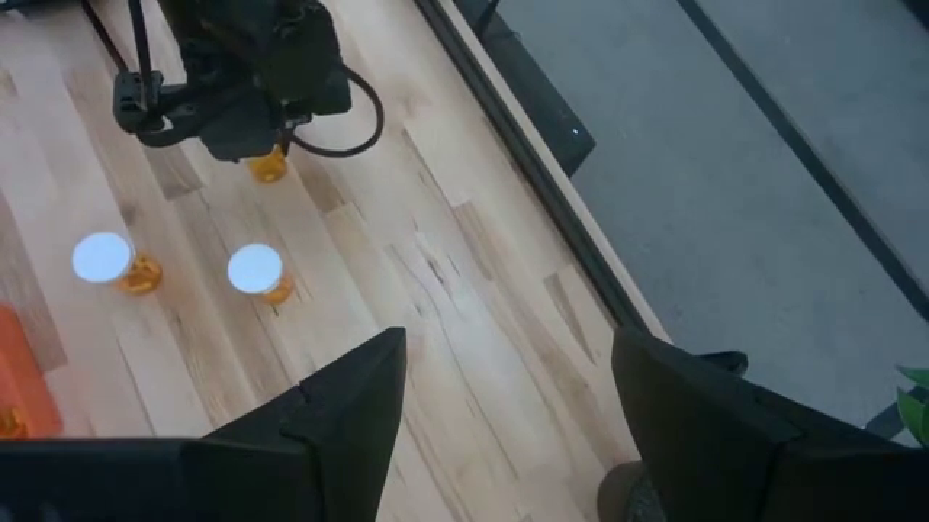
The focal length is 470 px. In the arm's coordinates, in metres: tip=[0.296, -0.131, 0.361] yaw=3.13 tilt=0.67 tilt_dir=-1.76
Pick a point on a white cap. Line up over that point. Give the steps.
White cap: pixel (256, 266)
Spot straight below the gripper: (422, 391)
Offset right in the picture ≈ -0.152 m
Offset up in the picture ≈ 0.103 m
Picture right, in the arm's axes = (cos(yaw), sin(yaw)) = (cos(3.13), sin(3.13)) = (-1.000, 0.012)
Picture up, in the arm's axes = (-sin(yaw), cos(yaw)) = (-0.012, -1.000)
Move = offset right × picture right + offset up × picture up = -0.152 × (-1.000, 0.012) + 0.103 × (-0.012, -1.000) = (0.151, -0.105) m
Goal = tip + move = (0.296, -0.131) + (0.151, -0.105) = (0.447, -0.236) m
Length of the move = √(0.151² + (-0.105)²) = 0.184 m
Lined up to begin with (within 0.02 m)? 0.184 ≥ 0.02, so no
